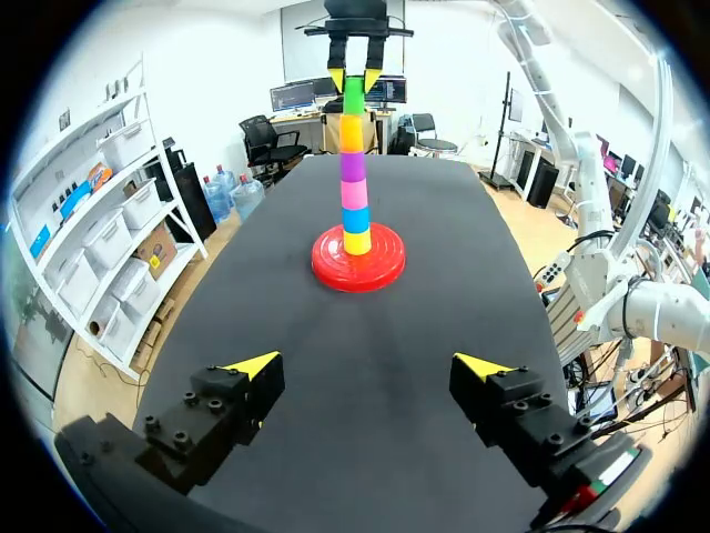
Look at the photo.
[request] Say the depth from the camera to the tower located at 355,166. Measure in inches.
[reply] 12.0
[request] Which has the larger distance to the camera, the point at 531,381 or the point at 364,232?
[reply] point at 364,232
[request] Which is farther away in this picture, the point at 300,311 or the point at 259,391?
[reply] point at 300,311
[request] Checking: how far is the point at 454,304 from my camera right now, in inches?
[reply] 14.0
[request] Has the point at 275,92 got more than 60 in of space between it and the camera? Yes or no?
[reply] yes
